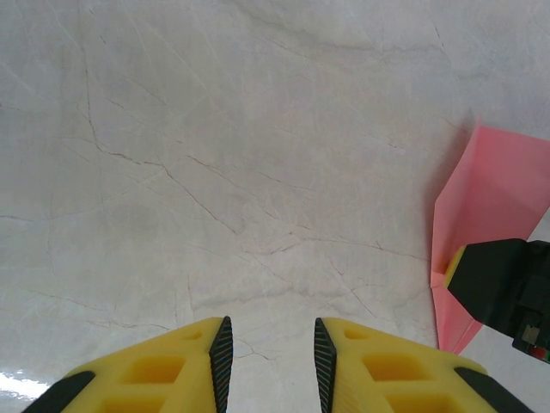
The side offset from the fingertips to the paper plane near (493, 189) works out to 19.2 cm right.
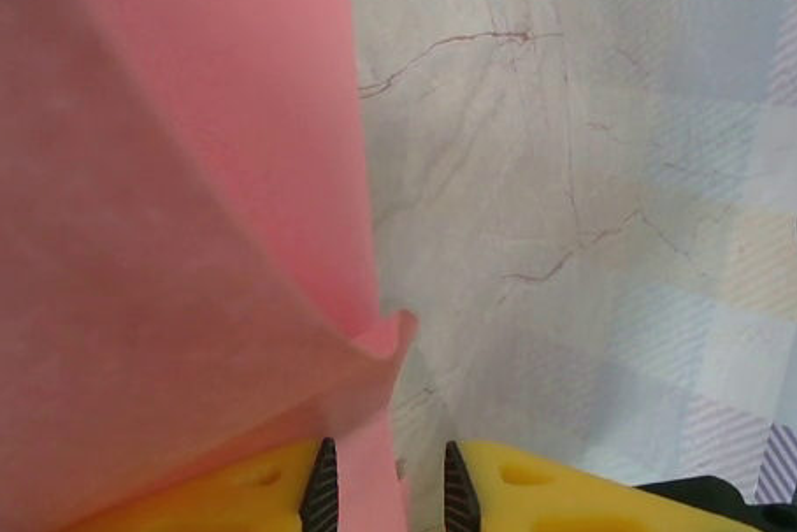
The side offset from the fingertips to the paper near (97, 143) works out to 2.7 cm left.
